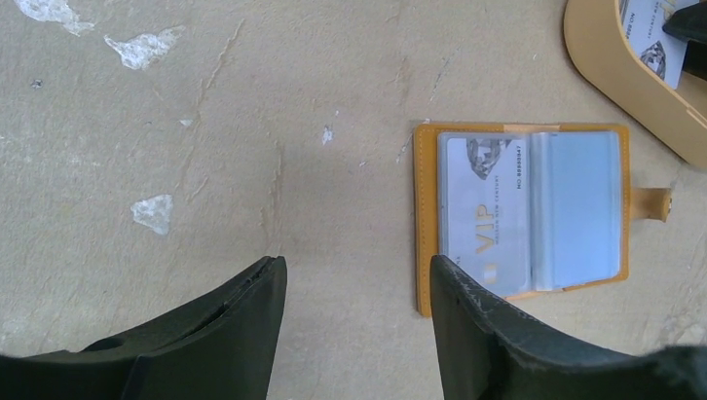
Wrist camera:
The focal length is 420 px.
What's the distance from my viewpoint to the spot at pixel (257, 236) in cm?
Estimated at 19.9 centimeters.
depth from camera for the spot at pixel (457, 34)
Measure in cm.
22.7 centimeters from the camera.
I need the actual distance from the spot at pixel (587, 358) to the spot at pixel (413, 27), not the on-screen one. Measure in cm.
19.7 centimeters
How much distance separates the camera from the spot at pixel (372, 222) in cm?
I'd estimate 21.7 centimeters.
